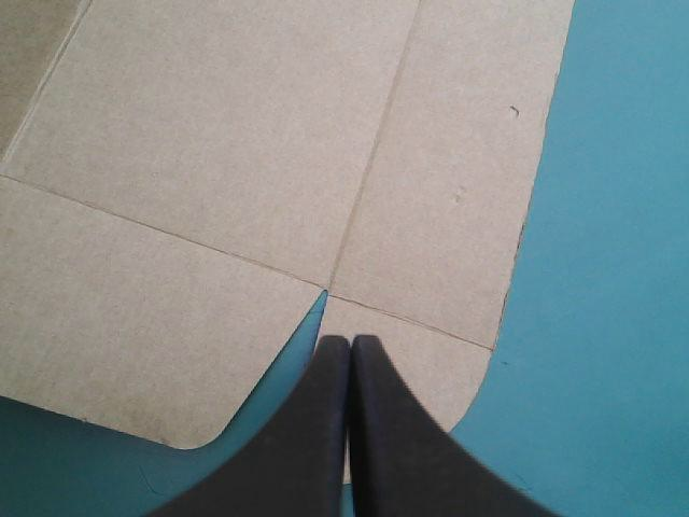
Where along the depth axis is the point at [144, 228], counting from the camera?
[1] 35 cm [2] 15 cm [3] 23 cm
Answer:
[3] 23 cm
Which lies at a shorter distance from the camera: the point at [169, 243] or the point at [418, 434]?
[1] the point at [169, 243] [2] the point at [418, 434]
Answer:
[2] the point at [418, 434]
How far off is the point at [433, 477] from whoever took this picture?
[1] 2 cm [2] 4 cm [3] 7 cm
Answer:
[3] 7 cm
